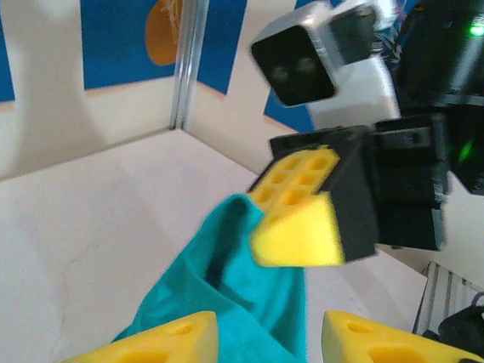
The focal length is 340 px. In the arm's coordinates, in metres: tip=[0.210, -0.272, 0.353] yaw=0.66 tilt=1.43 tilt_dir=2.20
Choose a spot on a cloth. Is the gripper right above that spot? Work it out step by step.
Cloth: pixel (258, 302)
Going straight down, the gripper lands: below the image
Offset right in the image ~ 0.004 m
Offset up in the image ~ 0.040 m
Image right, in the arm's axes = (cos(yaw), sin(yaw)) = (cos(0.66), sin(0.66)) = (0.790, 0.613)
Image up, in the arm's axes = (-sin(yaw), cos(yaw)) = (-0.613, 0.790)
Move = offset right * image right + offset up * image up = 0.004 * (0.790, 0.613) + 0.040 * (-0.613, 0.790) = (-0.021, 0.034) m
Target = tip + move = (0.210, -0.272) + (-0.021, 0.034) = (0.189, -0.238) m
Distance to move = sqrt((-0.021)**2 + 0.034**2) = 0.040 m
Lined up (within 0.02 m)? 0.040 >= 0.02, so no
